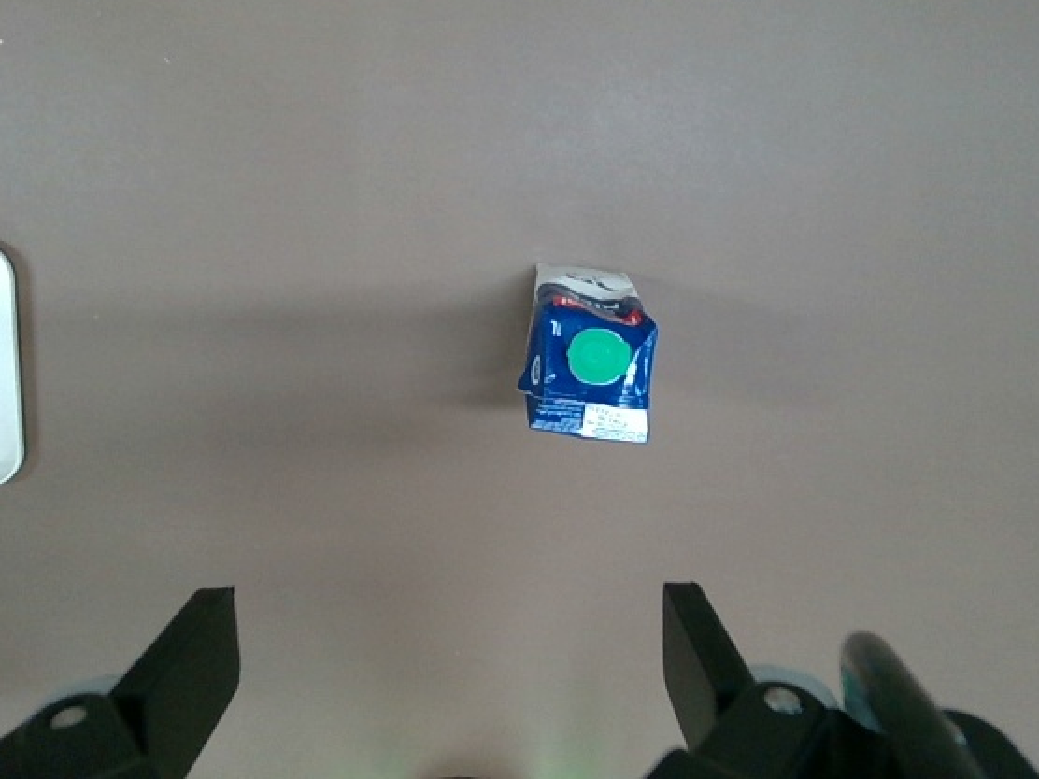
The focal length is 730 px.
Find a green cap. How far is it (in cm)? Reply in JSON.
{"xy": [598, 354], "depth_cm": 41.0}
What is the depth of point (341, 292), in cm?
61.3
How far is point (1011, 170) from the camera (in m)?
0.582
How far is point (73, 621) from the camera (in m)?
0.673
